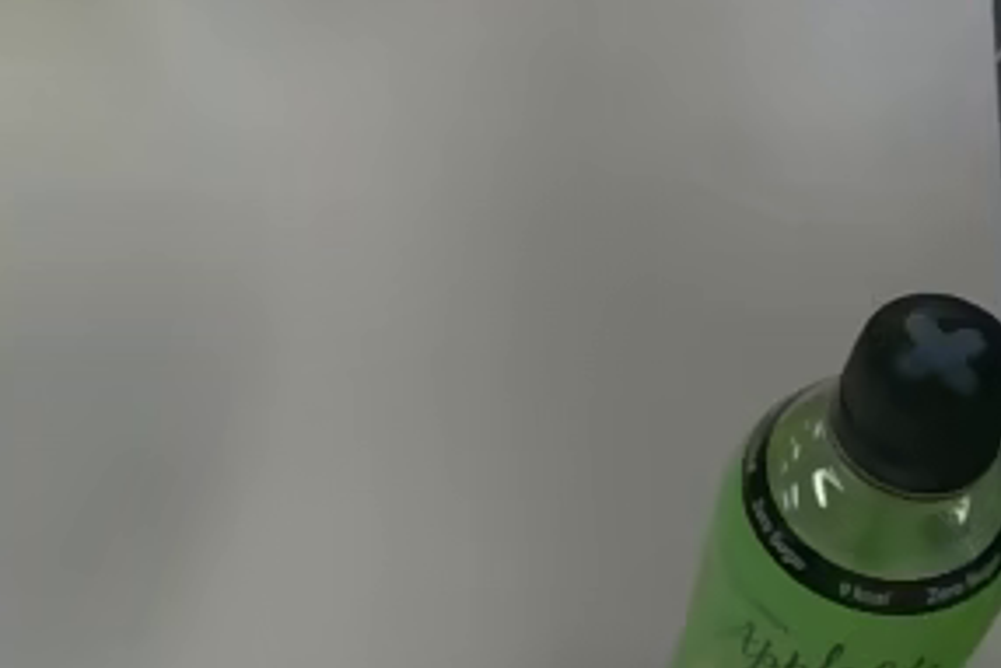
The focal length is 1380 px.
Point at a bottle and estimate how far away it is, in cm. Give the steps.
Pixel: (848, 561)
Edge pixels: (718, 500), (969, 654)
Size in the image = √((969 - 718)² + (654 - 500)²) = 294 px
Actual size ≈ 5.9 cm
Distance from the camera = focal length × actual size / size in the image = 1380 × 5.9 / 294 = 27.7 cm
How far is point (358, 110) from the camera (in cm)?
55.2
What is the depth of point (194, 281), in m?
0.497
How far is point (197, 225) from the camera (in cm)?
51.2
